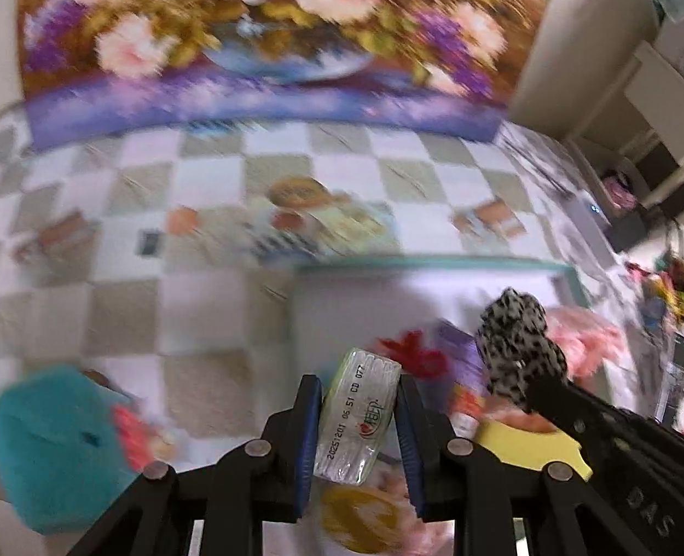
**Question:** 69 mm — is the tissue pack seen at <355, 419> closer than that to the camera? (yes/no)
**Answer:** no

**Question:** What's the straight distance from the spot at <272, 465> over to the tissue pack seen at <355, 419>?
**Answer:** That's roughly 42 mm.

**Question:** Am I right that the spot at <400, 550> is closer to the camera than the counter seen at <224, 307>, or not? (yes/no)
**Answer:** yes

